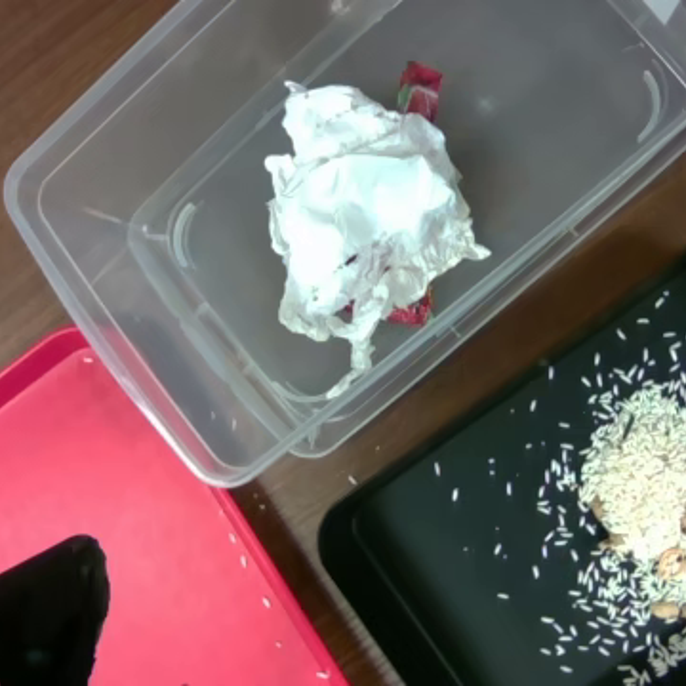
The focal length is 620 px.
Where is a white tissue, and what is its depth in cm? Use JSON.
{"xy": [366, 206], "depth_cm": 31.3}
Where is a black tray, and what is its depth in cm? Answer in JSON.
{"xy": [410, 542], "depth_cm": 35.1}
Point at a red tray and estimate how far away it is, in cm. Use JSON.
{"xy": [46, 465], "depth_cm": 38.7}
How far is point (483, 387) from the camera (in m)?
0.350
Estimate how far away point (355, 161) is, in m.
0.306
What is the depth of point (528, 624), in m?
0.339
